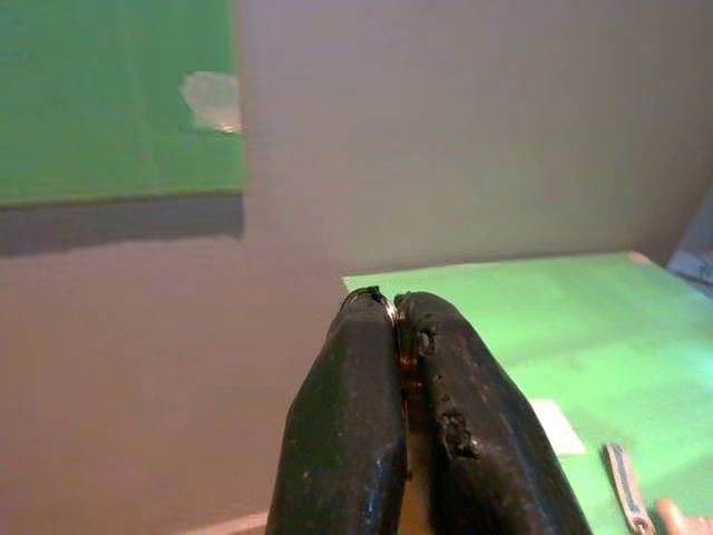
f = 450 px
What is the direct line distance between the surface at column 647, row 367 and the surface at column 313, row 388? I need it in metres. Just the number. 0.484
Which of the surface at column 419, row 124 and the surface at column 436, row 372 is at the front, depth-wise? surface at column 436, row 372
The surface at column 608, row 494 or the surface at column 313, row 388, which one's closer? surface at column 313, row 388
